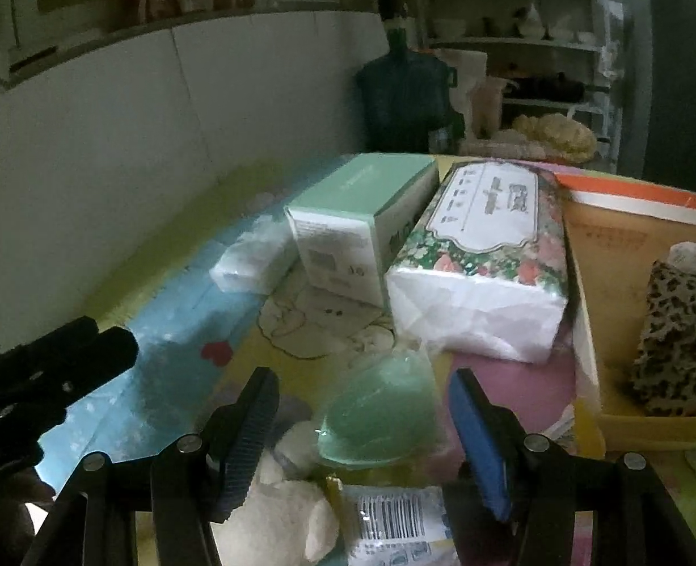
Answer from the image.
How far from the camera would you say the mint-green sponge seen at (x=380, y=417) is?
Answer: Around 12.2 cm
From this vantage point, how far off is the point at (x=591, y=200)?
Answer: Around 24.2 cm
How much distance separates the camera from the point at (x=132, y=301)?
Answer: Around 28.7 cm
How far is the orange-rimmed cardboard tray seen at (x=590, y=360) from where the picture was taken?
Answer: Around 11.7 cm
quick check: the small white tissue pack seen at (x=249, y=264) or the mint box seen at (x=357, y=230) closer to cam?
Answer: The mint box
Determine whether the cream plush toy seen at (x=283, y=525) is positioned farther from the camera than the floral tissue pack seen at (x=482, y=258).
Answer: No
